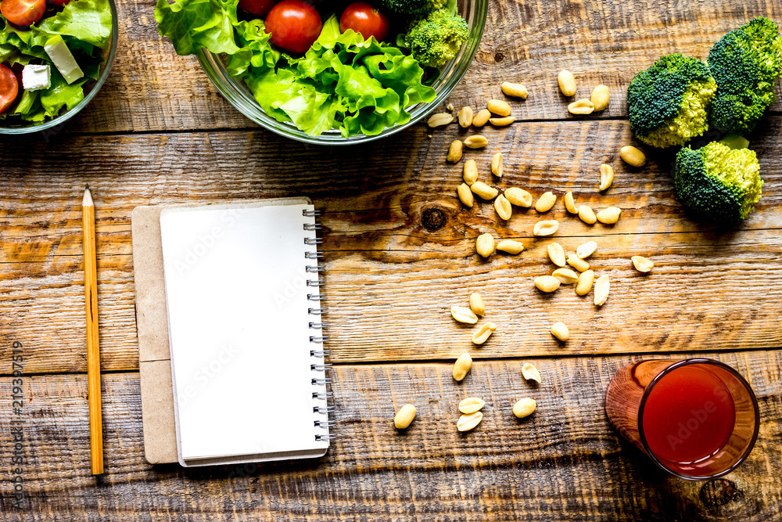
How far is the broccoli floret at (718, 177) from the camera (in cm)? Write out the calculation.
Edge pixels: (675, 182), (763, 182)
True size across the line of sight ≈ 5.3 cm
Size in pixels = 763 − 675 = 88 px
Focal length ≈ 1350 px
Distance from the camera = focal length × true size ÷ size in pixels = 1350 × 5.3 ÷ 88 = 81.3 cm
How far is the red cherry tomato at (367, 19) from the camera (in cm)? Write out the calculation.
Edge pixels: (341, 14), (388, 29)
True size across the line of sight ≈ 2.8 cm
Size in pixels = √((388 − 341)² + (29 − 14)²) = 49 px
Distance from the camera = focal length × true size ÷ size in pixels = 1350 × 2.8 ÷ 49 = 77.1 cm
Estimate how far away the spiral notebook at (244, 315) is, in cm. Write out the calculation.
Edge pixels: (230, 202), (230, 464)
True size across the line of sight ≈ 16.0 cm
Size in pixels = 464 − 202 = 262 px
Distance from the camera = focal length × true size ÷ size in pixels = 1350 × 16.0 ÷ 262 = 82.4 cm
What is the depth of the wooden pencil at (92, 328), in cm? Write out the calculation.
Edge pixels: (87, 184), (98, 474)
True size across the line of sight ≈ 17.7 cm
Size in pixels = √((98 − 87)² + (474 − 184)²) = 290 px
Distance from the camera = focal length × true size ÷ size in pixels = 1350 × 17.7 ÷ 290 = 82.4 cm
